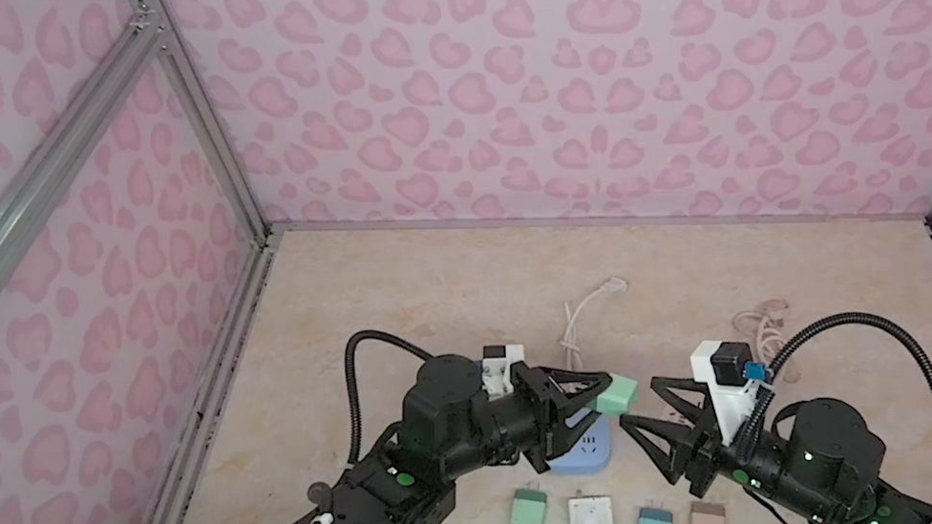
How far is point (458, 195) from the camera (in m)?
1.22
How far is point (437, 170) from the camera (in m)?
1.18
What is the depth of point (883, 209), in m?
1.26
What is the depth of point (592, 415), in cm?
74.6
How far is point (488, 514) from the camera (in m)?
0.91
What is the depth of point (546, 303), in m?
1.13
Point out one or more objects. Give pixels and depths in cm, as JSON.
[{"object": "white plug adapter", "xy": [593, 523], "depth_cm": 87.1}]
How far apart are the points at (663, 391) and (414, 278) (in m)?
0.55
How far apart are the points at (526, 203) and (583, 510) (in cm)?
55.7
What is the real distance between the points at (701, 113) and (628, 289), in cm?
29.6
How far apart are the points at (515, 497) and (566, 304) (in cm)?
29.8
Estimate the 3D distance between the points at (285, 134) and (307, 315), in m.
0.29
